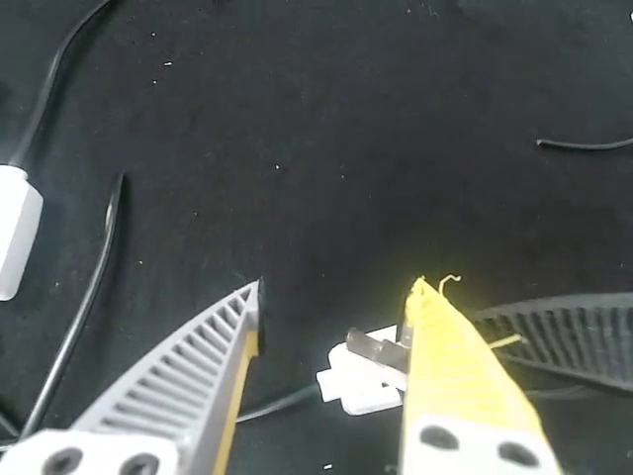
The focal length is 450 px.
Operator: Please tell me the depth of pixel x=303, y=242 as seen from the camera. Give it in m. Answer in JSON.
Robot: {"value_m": 0.209}
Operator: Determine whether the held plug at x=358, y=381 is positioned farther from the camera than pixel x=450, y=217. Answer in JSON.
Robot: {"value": false}
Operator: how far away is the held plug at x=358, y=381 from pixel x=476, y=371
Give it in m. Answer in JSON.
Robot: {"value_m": 0.093}
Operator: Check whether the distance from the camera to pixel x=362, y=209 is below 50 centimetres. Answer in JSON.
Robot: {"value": true}
